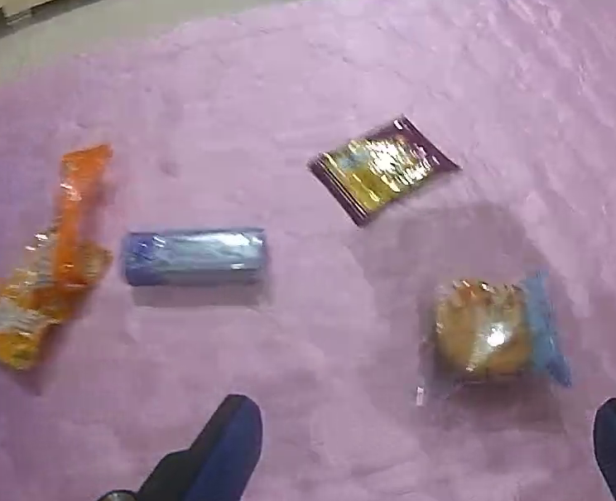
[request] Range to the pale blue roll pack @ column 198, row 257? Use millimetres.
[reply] Around 266 mm.
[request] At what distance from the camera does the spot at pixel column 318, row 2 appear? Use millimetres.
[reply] Around 434 mm.
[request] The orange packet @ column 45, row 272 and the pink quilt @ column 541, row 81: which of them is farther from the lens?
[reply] The pink quilt.
